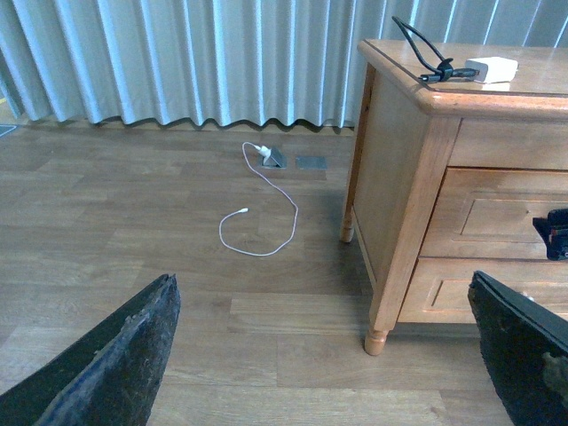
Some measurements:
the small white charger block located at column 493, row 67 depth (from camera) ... 0.405 m
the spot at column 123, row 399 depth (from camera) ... 0.075 m
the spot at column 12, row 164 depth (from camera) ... 1.387 m
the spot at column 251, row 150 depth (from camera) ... 1.563 m
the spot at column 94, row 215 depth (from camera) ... 1.098 m
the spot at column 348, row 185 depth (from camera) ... 0.903 m
